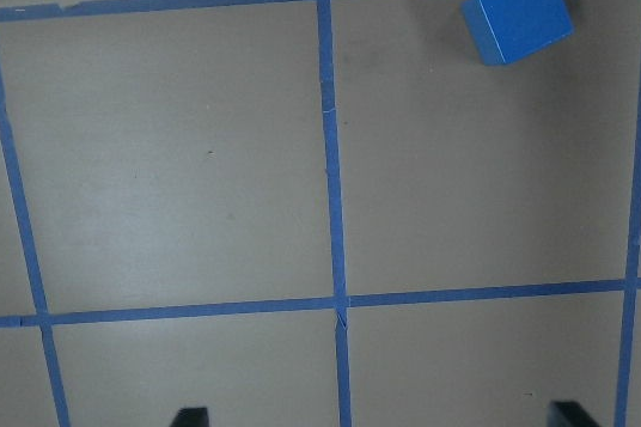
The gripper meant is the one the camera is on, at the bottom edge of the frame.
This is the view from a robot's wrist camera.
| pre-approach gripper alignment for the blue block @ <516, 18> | Right by 103 mm and up by 161 mm |
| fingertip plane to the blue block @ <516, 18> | 213 mm |
